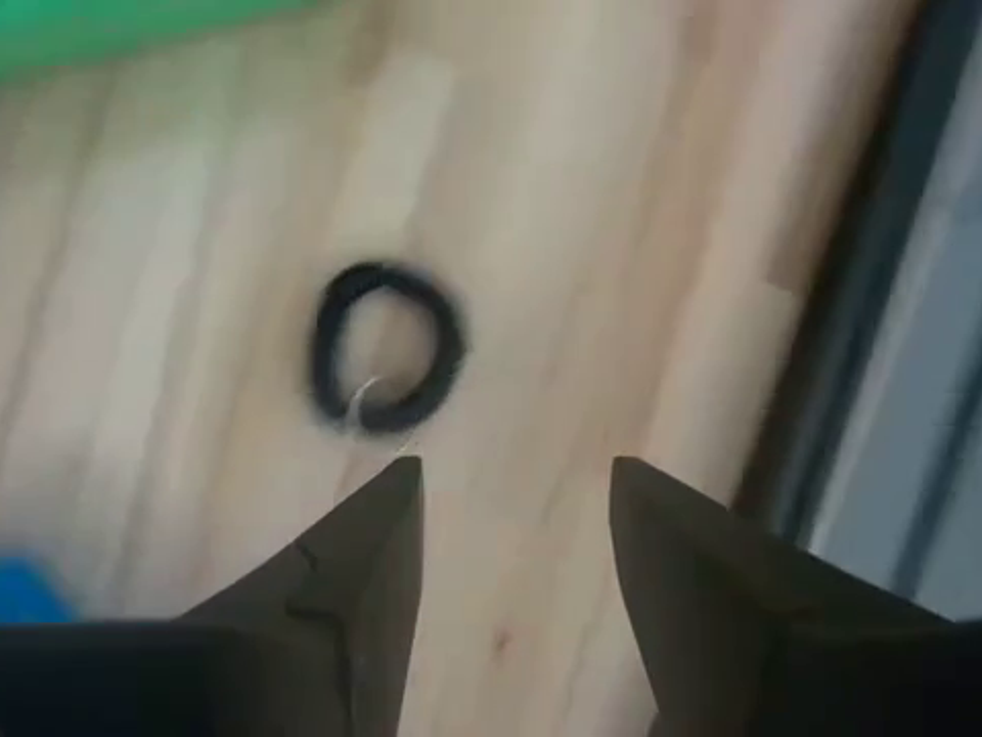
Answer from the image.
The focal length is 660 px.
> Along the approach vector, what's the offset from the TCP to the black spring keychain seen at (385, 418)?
Ignoring sideways offset, the black spring keychain seen at (385, 418) is ahead of the fingertips along the approach axis by 0.085 meters.
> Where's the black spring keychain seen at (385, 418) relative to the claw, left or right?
To center on the black spring keychain seen at (385, 418), the arm must translate left.
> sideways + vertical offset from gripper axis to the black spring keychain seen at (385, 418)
In the gripper's frame, pointing the fingers straight at the black spring keychain seen at (385, 418) calls for a shift of 0.033 meters to the left and 0.027 meters down.
